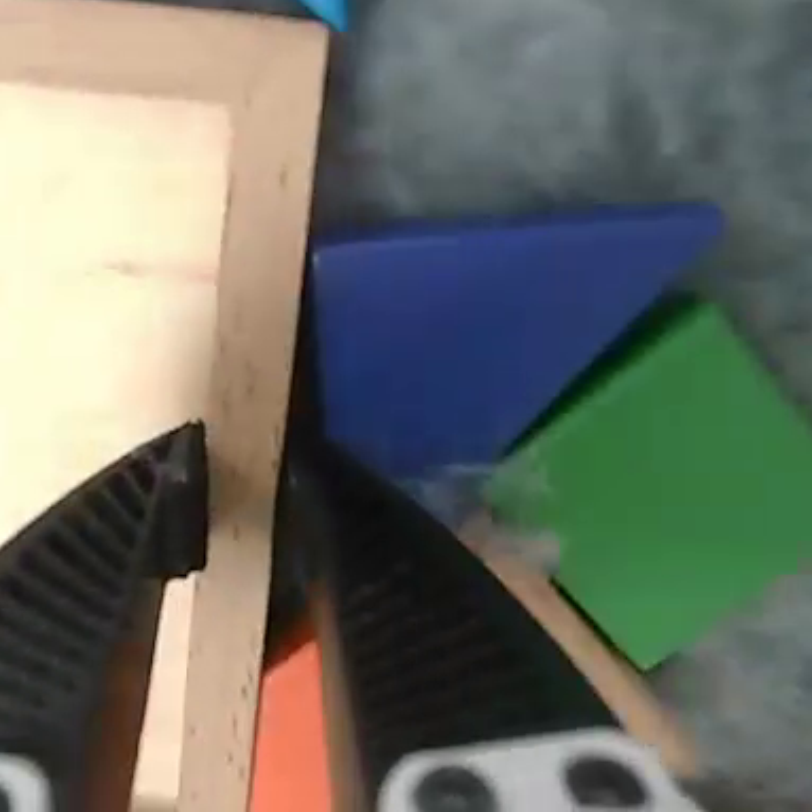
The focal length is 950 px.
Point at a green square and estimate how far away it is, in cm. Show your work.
Position in the image: (681, 484)
Edge pixels: (557, 579), (786, 400)
Size in pixels = sqrt((786 - 557)^2 + (579 - 400)^2) = 291 px
Physical size ≈ 3.5 cm
Depth = focal length * physical size / size in pixels = 950 * 3.5 / 291 = 11.4 cm
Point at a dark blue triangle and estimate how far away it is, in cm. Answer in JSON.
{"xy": [454, 329], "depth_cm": 11.3}
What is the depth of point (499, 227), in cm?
11.0
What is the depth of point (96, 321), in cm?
12.5
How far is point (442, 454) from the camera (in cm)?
11.9
